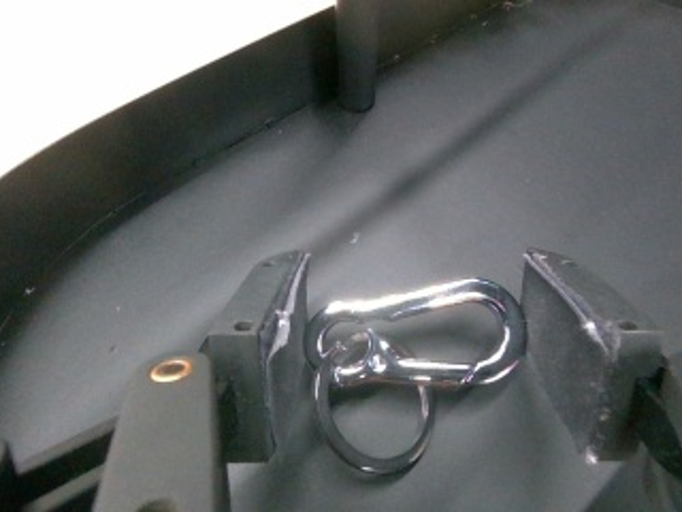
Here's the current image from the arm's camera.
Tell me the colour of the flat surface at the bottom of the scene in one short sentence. The surface is dark grey.
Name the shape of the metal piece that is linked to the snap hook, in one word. Ring
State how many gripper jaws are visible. Two jaws
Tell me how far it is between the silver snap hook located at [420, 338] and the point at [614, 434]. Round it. Looks like 4 centimeters.
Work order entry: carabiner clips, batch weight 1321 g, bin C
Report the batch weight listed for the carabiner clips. 1321 g
